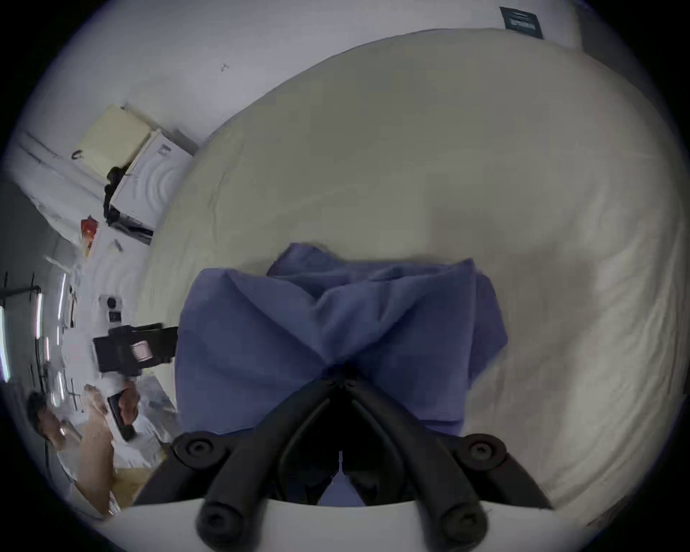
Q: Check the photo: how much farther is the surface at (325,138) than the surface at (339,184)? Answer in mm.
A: 39 mm
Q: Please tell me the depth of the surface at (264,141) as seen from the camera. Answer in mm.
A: 299 mm
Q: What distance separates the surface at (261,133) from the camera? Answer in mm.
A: 332 mm
